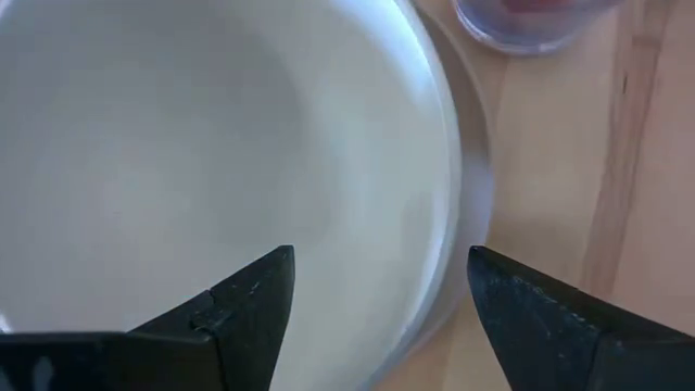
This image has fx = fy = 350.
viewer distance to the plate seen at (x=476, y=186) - 15 centimeters
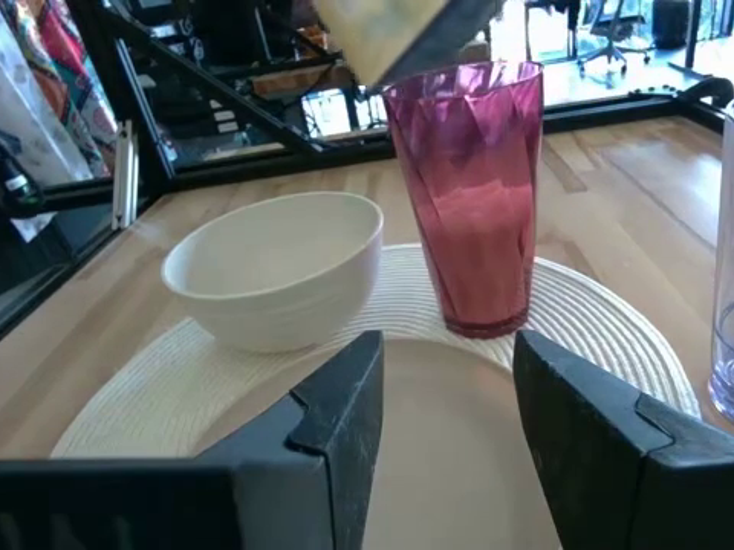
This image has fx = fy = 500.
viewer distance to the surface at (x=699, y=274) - 33 centimeters
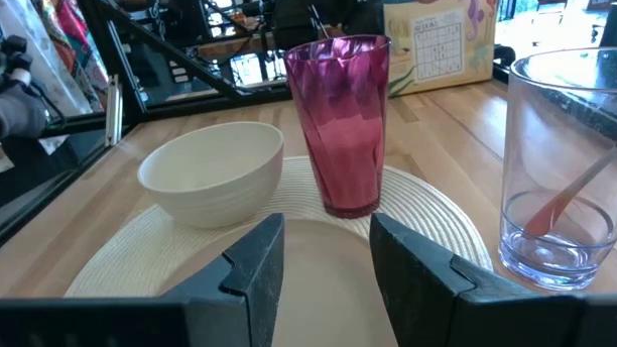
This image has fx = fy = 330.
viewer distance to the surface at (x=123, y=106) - 70 centimeters
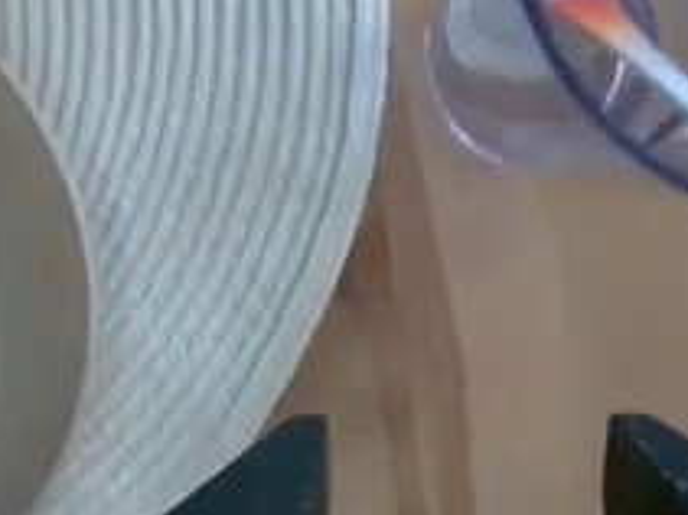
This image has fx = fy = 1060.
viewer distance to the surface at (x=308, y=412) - 28 centimeters
